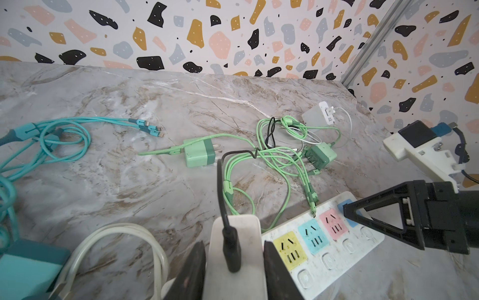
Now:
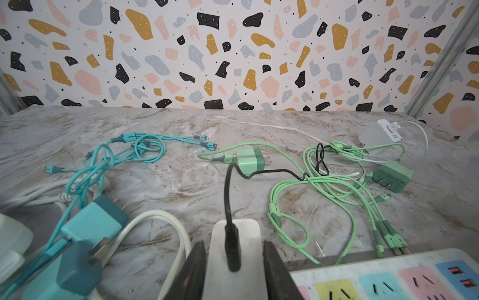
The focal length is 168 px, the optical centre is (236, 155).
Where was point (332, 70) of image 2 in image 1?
[286, 32]
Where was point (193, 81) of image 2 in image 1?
[115, 27]
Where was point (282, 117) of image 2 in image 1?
[233, 86]
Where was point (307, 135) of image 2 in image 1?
[258, 110]
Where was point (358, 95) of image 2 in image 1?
[306, 62]
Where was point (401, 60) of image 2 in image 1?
[347, 28]
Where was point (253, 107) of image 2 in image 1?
[201, 69]
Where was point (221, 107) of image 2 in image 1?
[160, 67]
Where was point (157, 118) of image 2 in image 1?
[68, 83]
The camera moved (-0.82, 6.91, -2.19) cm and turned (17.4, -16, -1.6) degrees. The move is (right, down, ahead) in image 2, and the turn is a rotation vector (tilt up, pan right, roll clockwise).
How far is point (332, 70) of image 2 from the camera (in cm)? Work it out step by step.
Match in image 1: (286, 32)
Lens distortion: small, but non-square pixels can throw off triangulation
Depth by eye ≈ 49.2 cm
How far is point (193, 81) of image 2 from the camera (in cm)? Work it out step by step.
Match in image 1: (115, 27)
Lens distortion: small, but non-square pixels can throw off triangulation
Depth by eye ≈ 47.8 cm
